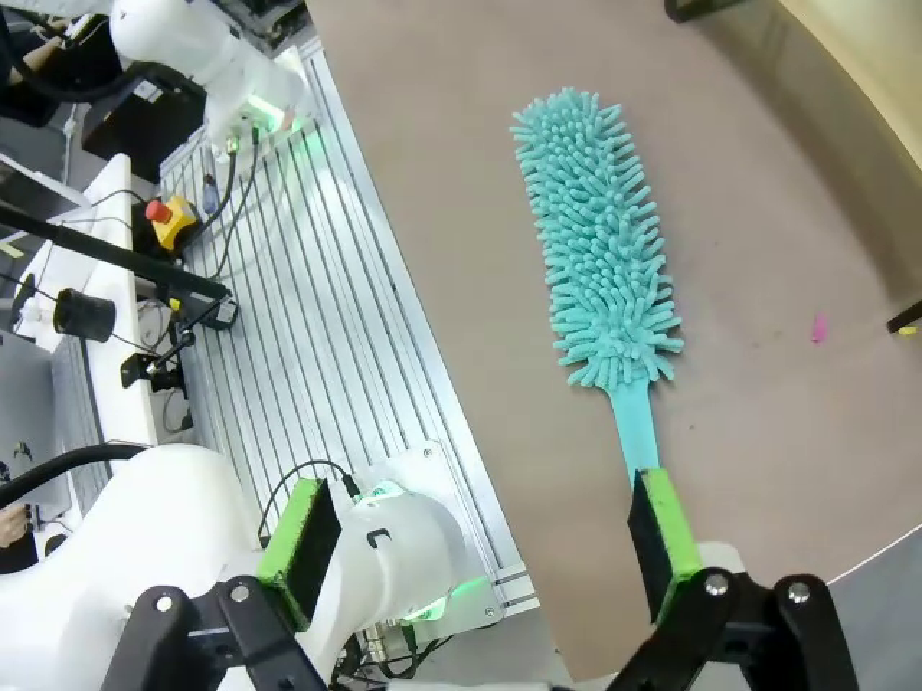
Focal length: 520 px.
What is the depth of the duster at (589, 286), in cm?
46.6
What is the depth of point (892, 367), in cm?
34.5
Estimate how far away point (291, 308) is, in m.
0.774
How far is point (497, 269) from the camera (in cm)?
50.1
